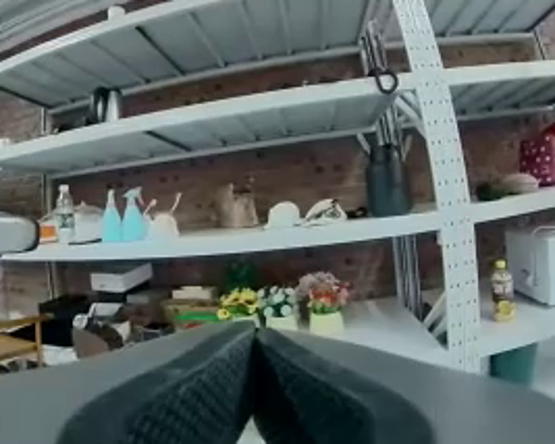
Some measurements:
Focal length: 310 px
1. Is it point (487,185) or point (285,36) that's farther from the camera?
Point (285,36) is further away.
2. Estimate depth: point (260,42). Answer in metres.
Its depth is about 1.30 m.
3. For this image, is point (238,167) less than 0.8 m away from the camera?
no
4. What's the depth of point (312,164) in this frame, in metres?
Roughly 1.54 m.
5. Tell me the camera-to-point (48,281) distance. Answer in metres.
Maybe 1.68 m.
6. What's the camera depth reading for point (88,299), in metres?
I'd say 1.62 m.
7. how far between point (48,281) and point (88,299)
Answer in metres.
Roughly 0.34 m in a straight line.
